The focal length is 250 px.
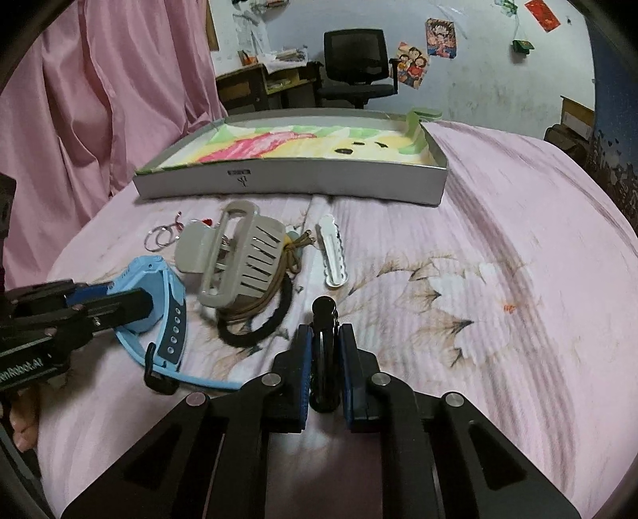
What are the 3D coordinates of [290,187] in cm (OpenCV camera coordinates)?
(-2.7, -7.1, 20.4)

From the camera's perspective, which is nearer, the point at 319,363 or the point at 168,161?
the point at 319,363

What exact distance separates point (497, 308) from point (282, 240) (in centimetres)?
12.9

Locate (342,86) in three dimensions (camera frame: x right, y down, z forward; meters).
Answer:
(0.148, -1.231, 1.316)

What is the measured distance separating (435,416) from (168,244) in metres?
0.206

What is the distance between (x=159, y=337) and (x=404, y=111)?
2188mm

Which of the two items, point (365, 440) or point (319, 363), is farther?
point (319, 363)

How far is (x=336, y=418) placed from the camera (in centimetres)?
8.2

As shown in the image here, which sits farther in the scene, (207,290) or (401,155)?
(401,155)

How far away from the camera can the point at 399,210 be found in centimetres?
18.5

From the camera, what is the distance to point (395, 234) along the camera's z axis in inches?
6.34

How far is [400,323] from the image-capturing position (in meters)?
0.113

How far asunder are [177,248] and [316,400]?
110 mm

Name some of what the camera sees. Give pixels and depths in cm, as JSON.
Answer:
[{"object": "black hair clip", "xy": [325, 351], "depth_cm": 10.2}, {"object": "pink bedsheet", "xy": [498, 279], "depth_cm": 12.0}]

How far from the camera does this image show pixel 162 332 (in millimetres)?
99

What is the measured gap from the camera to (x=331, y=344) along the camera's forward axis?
10.5 cm

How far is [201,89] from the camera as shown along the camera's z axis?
2.333 ft

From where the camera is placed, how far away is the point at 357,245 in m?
0.155
